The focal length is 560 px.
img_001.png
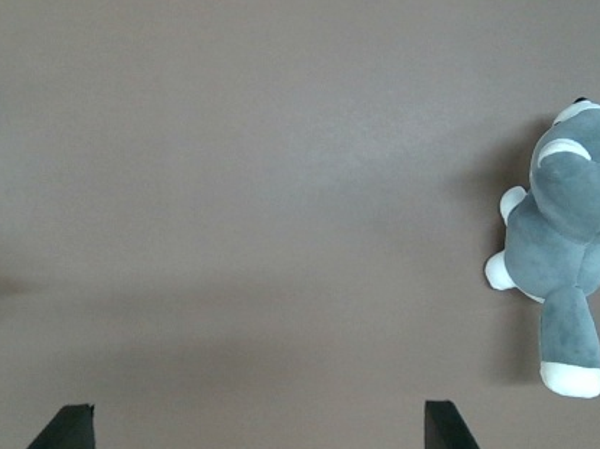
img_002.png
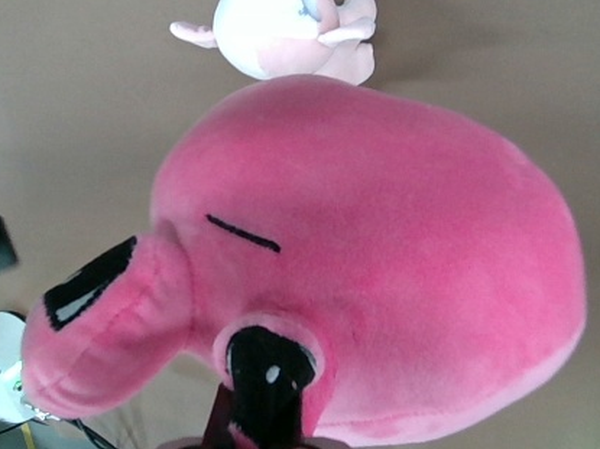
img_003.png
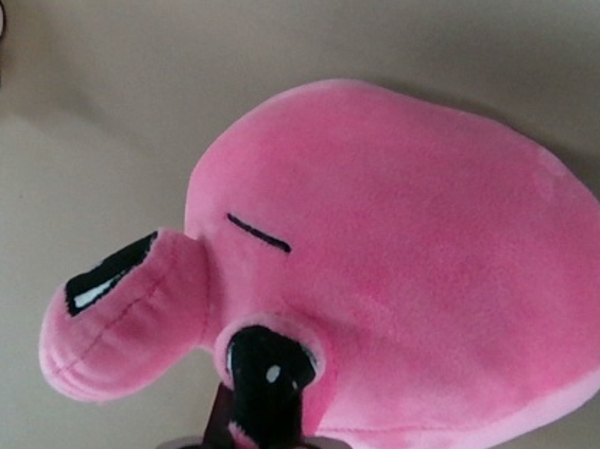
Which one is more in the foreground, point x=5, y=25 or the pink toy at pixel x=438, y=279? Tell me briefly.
The nearer one is the pink toy at pixel x=438, y=279.

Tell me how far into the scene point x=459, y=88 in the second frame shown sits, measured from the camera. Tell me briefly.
21.8 inches, roughly.

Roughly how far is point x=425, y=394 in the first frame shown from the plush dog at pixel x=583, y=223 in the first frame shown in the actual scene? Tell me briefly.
Just about 10.1 inches.

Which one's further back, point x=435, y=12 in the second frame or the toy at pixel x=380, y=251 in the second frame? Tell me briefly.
I think point x=435, y=12 in the second frame.

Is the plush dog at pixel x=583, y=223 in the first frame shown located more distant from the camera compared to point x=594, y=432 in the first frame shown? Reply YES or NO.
NO.

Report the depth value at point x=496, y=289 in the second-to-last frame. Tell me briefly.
That's 7.2 inches.

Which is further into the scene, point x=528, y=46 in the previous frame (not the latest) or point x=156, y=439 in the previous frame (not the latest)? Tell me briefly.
Looks like point x=156, y=439 in the previous frame (not the latest).

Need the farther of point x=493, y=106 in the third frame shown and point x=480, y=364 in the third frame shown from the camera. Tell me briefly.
That would be point x=493, y=106 in the third frame shown.

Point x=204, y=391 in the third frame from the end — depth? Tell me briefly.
24.5 inches.

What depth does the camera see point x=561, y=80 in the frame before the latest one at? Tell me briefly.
20.2 inches, roughly.

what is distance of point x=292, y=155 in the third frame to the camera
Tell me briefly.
Around 7.4 inches.

